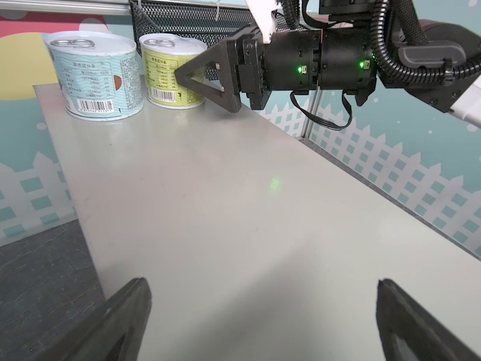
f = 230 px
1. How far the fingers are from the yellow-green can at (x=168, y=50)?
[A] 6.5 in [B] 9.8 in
[B] 9.8 in
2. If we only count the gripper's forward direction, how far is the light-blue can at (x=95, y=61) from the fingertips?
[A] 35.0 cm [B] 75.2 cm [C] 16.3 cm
[C] 16.3 cm
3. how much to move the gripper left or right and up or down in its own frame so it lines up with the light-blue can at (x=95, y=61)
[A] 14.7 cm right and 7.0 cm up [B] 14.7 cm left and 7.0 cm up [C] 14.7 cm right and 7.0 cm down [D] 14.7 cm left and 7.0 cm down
[B] 14.7 cm left and 7.0 cm up
